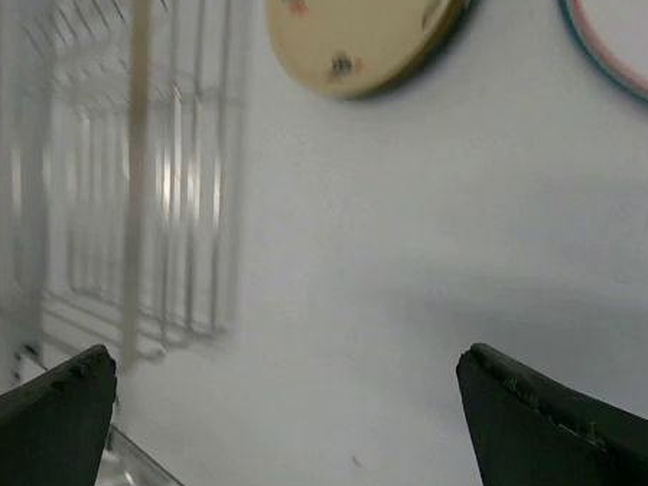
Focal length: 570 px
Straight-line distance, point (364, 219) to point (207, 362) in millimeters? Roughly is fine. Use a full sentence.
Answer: The distance of point (364, 219) from point (207, 362) is about 220 millimetres.
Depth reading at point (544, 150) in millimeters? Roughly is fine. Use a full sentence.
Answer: Measured from the camera, point (544, 150) is 298 millimetres away.
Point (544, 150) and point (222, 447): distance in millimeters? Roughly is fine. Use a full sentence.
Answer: Going straight from point (544, 150) to point (222, 447) covers 361 millimetres.
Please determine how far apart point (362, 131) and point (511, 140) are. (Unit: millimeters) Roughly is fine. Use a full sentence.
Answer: Point (362, 131) and point (511, 140) sit about 104 millimetres from each other.
